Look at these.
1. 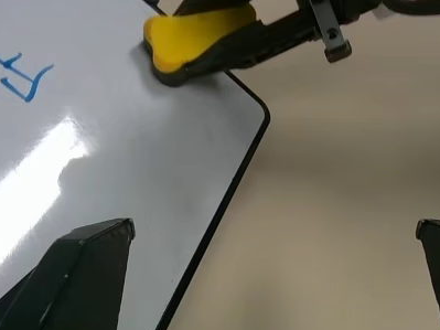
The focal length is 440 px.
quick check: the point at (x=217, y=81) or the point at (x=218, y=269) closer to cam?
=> The point at (x=218, y=269).
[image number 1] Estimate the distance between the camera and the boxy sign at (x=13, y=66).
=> 8.6 inches.
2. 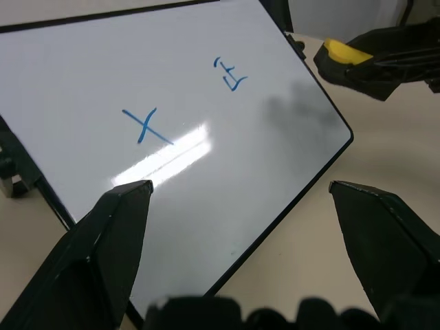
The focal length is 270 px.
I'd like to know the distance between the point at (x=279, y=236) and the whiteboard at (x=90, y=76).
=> 7.1 inches.
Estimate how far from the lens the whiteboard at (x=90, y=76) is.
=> 6.9 inches.
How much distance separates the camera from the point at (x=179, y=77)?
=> 8.3 inches.
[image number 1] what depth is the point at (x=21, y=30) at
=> 9.1 inches.
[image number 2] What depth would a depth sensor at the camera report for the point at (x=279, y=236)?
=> 8.4 inches.
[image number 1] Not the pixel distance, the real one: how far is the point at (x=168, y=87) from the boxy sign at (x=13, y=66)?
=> 3.4 inches.
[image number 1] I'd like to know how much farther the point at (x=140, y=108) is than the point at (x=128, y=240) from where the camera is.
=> 5.7 inches.
